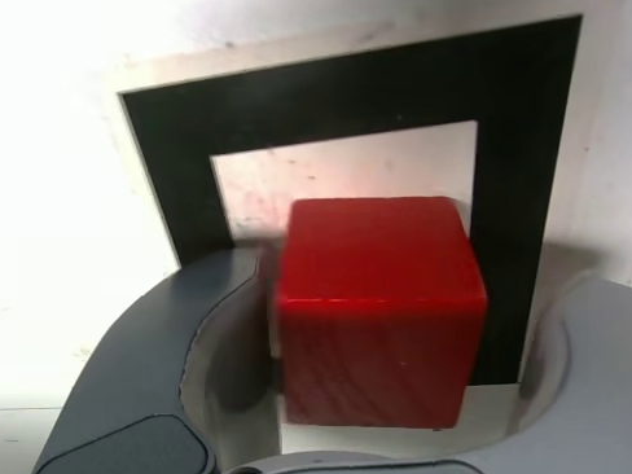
Tell me how wide the red cube is. Use cm. Digits only.
3.9
Estimate the distance between the camera and the red cube. Use cm. Digits only.
9.6
